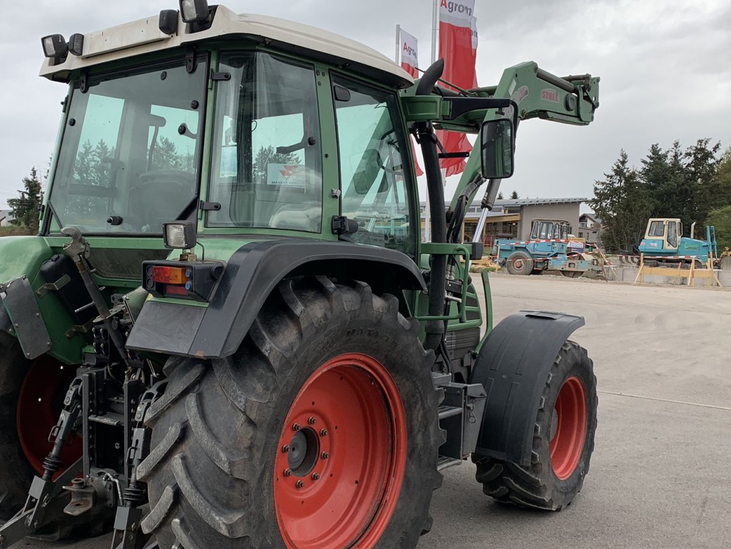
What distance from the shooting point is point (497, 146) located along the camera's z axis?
13.0 feet

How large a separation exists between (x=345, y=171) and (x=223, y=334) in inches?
52.5

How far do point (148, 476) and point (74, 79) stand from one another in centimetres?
212

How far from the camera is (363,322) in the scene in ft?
9.86

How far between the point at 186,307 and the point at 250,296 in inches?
9.9

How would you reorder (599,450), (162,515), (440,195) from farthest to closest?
(599,450), (440,195), (162,515)

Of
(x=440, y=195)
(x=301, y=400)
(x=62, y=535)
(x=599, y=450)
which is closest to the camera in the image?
(x=301, y=400)

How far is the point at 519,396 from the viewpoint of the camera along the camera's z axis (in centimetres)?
434

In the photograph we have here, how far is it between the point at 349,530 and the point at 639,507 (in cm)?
242

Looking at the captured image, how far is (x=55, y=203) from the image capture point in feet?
11.9

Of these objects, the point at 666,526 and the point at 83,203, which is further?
the point at 666,526

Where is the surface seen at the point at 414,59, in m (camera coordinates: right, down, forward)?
(0.97, -4.33, 15.36)

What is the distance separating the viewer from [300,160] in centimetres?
332

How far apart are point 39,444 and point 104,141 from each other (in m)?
1.57

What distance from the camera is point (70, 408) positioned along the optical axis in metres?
3.18

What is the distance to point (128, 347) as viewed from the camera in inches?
104

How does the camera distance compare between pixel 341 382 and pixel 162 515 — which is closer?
pixel 162 515

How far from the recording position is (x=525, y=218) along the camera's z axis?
56.4 meters

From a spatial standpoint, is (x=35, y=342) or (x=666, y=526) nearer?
(x=35, y=342)

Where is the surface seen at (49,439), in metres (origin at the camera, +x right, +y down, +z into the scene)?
(-1.49, 0.78, 3.39)

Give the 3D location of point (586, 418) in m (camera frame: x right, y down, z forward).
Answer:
(1.46, 0.95, 5.00)

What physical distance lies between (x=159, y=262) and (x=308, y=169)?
954 mm

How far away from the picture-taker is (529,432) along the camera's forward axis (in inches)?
168
